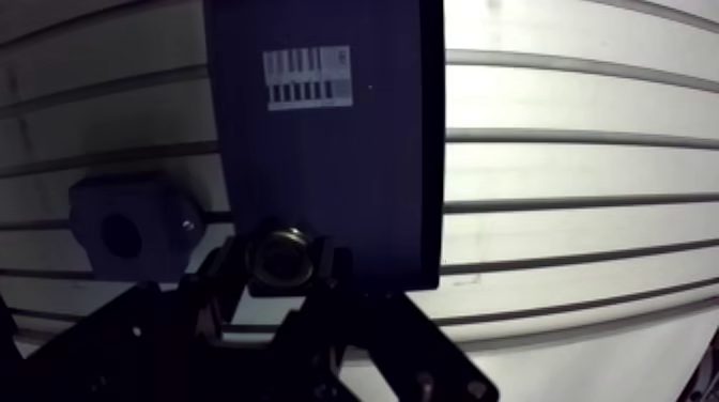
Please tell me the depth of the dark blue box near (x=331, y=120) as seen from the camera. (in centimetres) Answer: ~23.9 cm
